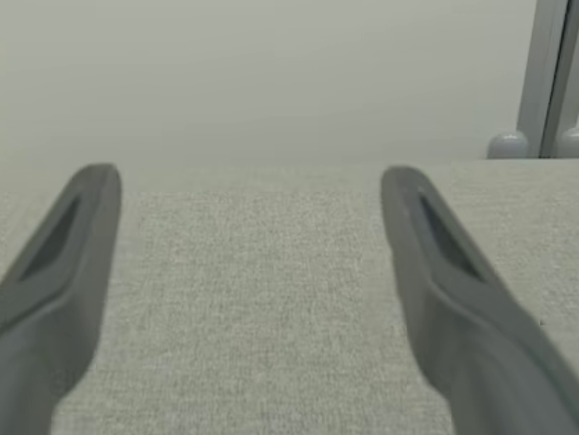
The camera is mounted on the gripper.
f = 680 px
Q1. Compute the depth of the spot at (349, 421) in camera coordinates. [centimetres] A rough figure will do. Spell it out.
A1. Twenty-four centimetres.

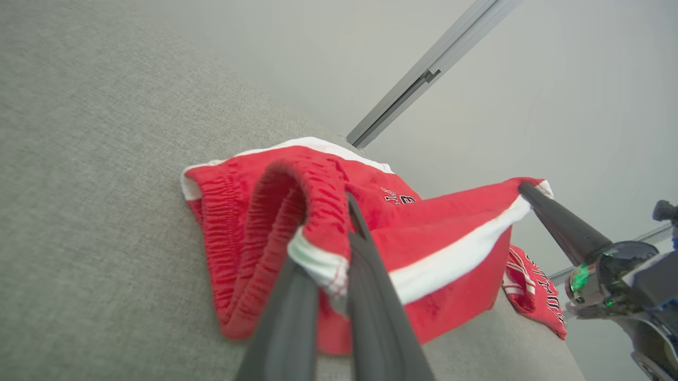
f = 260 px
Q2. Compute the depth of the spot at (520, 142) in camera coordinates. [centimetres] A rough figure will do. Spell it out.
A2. Seventy centimetres.

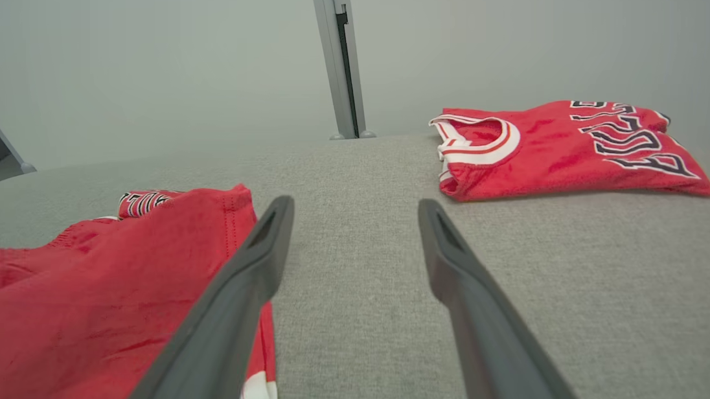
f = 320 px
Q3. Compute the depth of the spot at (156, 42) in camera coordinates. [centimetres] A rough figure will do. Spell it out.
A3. Sixty-six centimetres.

